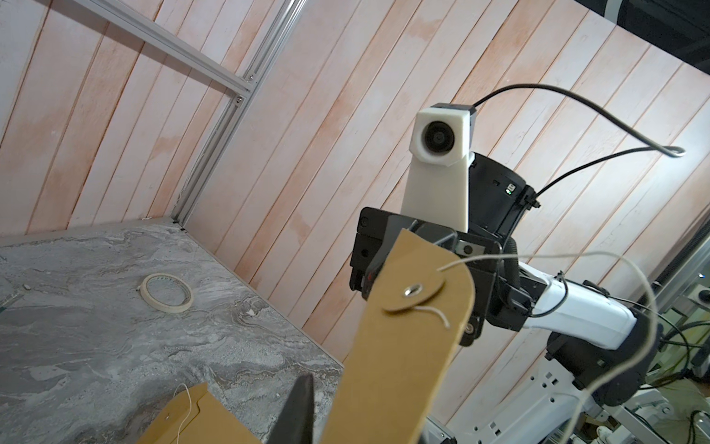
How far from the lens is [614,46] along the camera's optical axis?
66.3cm

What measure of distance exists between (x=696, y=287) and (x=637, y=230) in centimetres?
13.3

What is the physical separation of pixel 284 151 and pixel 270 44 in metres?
0.244

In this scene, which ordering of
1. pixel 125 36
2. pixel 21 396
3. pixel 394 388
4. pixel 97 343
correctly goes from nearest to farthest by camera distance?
pixel 394 388 < pixel 21 396 < pixel 97 343 < pixel 125 36

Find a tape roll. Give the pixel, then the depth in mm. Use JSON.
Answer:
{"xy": [165, 292], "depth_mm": 578}

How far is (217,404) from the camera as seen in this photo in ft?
1.508

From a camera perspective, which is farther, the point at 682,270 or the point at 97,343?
the point at 682,270

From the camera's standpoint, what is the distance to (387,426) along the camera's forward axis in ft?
0.210

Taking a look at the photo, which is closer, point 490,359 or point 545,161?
point 545,161

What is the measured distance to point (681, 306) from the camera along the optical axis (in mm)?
656

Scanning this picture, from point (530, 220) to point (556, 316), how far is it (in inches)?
16.37

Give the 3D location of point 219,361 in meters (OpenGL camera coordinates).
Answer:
(-0.230, -0.220, -0.532)

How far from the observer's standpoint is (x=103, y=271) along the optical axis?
52.7 centimetres

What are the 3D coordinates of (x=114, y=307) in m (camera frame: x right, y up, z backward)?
(-0.380, -0.125, -0.486)

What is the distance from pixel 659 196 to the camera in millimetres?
683

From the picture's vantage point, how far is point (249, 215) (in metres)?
0.824

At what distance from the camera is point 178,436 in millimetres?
392

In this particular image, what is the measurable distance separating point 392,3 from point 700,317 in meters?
0.876
